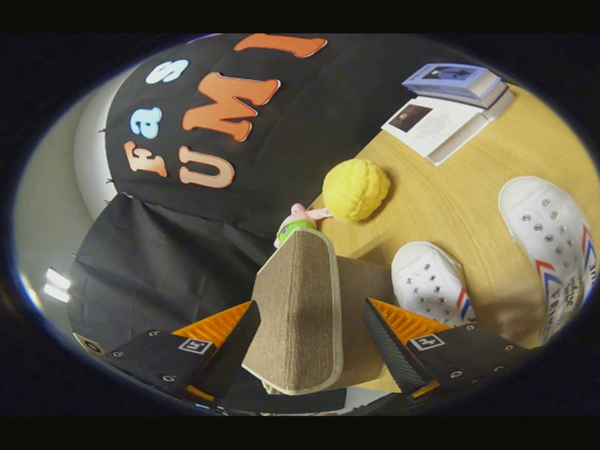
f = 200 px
which is deeper the spot at 270,146 or the spot at 470,236
[A] the spot at 470,236 [B] the spot at 270,146
B
For this image, determine the depth of the spot at 178,339.
[A] 7.5 centimeters [B] 16.1 centimeters [C] 11.0 centimeters
A
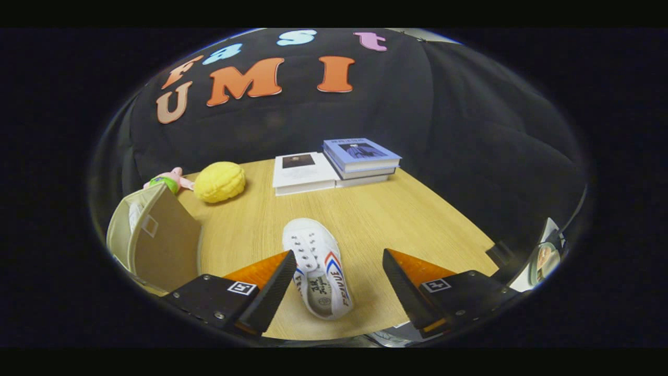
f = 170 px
which is deeper the spot at 213,269 or the spot at 320,210
[A] the spot at 320,210 [B] the spot at 213,269
A
For this image, determine the depth of the spot at 322,238.
[A] 83.8 centimeters [B] 24.4 centimeters [C] 45.2 centimeters
B
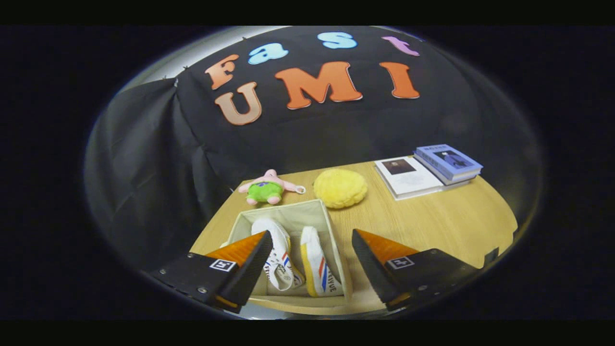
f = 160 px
which is deeper the spot at 421,124 or the spot at 374,219
[A] the spot at 374,219 [B] the spot at 421,124
B
For this image, determine the depth of the spot at 282,253.
[A] 27.6 centimeters [B] 56.7 centimeters
A
